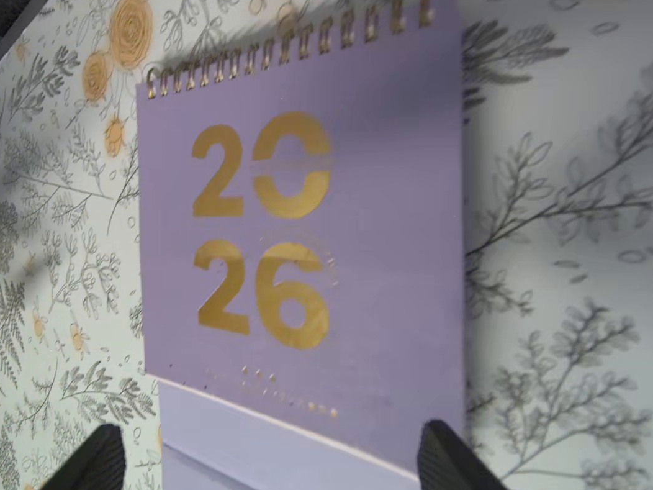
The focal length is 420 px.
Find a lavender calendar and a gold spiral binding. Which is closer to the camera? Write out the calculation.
Lavender calendar: at (303, 136), depth ≈ 14.7 cm
Gold spiral binding: at (225, 61), depth ≈ 16.9 cm
Depths: 14.7 < 16.9
Answer: lavender calendar
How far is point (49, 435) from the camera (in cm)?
31.5
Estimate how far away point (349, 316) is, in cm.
14.0
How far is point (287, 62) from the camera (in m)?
0.15
